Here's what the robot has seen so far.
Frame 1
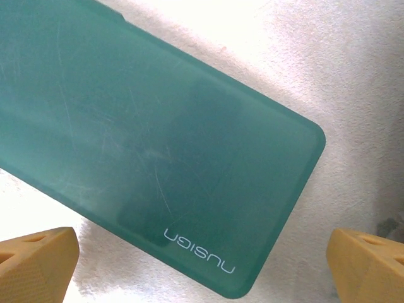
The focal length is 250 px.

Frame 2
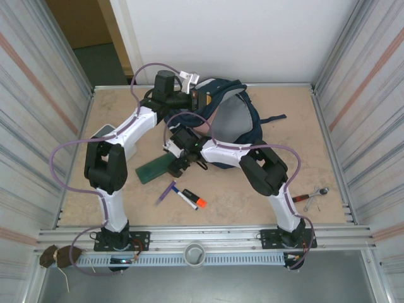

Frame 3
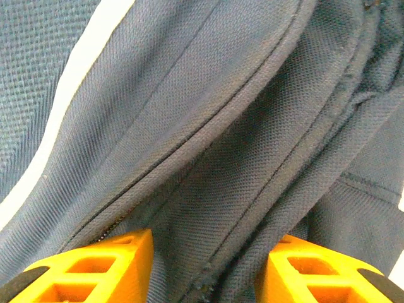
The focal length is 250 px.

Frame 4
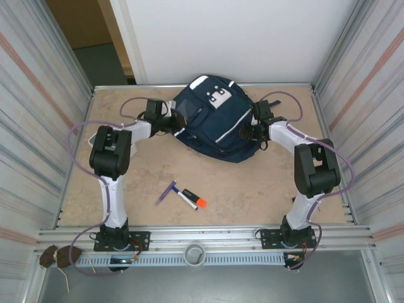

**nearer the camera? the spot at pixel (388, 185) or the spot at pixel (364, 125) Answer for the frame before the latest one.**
spot at pixel (364, 125)

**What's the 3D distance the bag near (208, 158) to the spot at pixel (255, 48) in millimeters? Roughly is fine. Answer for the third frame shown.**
37

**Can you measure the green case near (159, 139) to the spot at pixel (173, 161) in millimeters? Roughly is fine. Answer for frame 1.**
10

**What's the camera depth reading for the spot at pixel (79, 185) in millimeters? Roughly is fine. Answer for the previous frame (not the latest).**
84

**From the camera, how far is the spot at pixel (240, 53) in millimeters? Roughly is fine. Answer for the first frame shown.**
114

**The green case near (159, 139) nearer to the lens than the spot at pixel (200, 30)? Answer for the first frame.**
yes

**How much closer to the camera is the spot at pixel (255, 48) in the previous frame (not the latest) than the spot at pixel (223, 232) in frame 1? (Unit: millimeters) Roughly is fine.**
27

